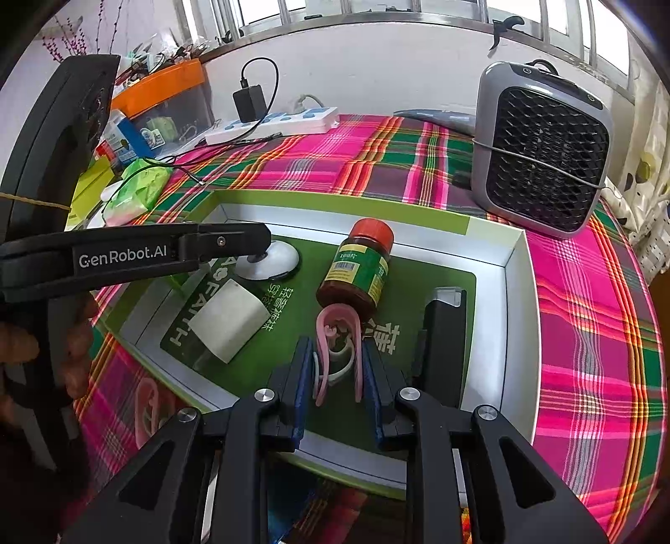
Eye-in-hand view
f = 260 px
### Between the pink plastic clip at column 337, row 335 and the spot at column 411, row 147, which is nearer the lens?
The pink plastic clip at column 337, row 335

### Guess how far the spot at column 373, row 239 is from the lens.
138 mm

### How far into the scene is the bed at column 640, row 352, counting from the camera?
No bed in view

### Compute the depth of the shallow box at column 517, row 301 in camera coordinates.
116 mm

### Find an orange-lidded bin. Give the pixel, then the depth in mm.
column 163, row 105, 382 mm

